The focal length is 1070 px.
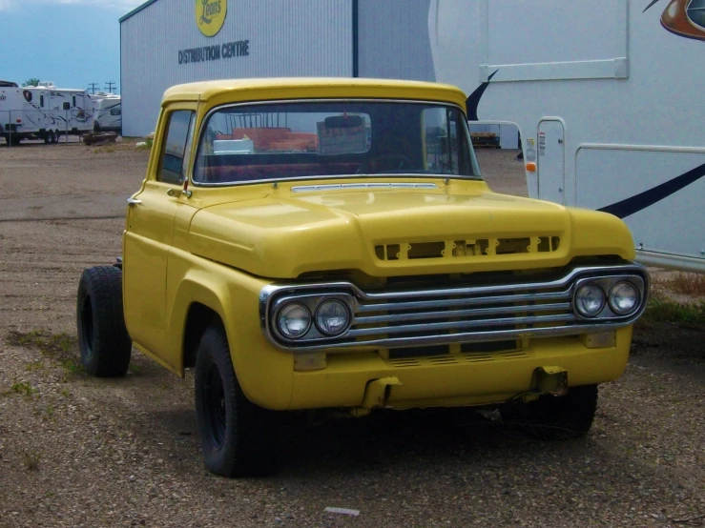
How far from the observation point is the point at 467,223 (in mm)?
4574

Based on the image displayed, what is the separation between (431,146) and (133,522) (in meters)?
2.68

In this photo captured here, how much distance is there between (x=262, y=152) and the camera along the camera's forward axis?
5551 mm

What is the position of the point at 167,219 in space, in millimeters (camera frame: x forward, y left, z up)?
(5566, 959, 230)

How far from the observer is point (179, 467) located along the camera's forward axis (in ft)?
16.6

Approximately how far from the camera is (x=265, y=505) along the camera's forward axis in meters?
4.52

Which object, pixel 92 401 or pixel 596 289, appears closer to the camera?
pixel 596 289

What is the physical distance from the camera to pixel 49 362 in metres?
7.24

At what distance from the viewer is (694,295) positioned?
9.93m

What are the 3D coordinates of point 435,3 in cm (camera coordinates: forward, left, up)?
(914, -71, 222)

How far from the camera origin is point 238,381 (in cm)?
456

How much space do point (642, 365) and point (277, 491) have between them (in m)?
3.51

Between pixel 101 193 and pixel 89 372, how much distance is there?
15039mm

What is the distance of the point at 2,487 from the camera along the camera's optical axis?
4.75 m

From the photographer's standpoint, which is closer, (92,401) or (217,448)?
(217,448)

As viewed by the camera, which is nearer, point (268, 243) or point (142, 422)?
point (268, 243)

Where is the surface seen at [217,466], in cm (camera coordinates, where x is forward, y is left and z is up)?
(486, 61, -92)

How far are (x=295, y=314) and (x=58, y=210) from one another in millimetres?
14753

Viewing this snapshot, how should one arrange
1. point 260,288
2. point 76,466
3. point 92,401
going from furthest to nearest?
point 92,401 → point 76,466 → point 260,288

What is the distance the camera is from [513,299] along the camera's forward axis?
4609 millimetres

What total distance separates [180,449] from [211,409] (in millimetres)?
411

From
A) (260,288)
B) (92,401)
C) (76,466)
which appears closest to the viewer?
(260,288)

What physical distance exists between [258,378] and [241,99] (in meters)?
1.80
